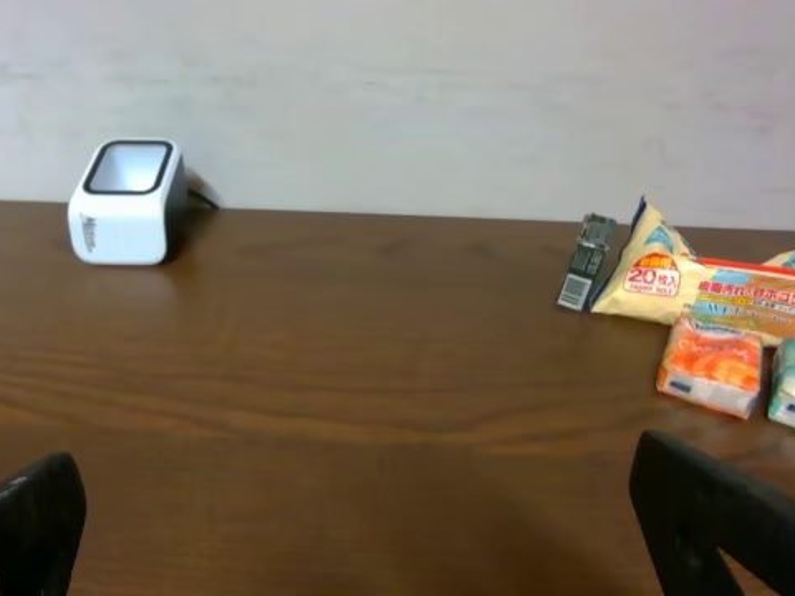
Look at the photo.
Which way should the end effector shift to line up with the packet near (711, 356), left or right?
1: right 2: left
1
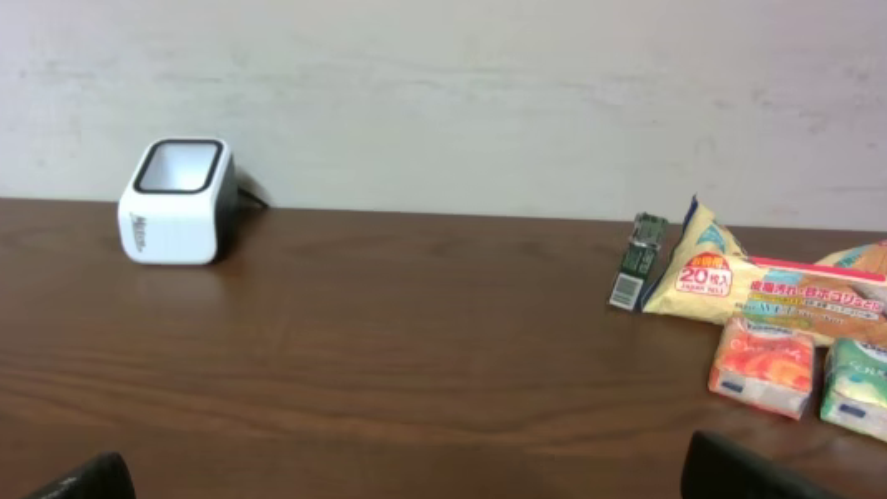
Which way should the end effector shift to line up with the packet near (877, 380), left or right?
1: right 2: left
1
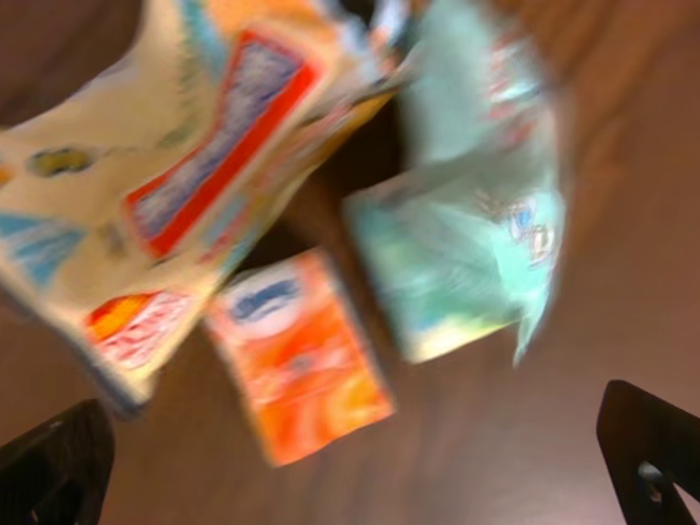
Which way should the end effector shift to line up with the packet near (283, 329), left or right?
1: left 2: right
1
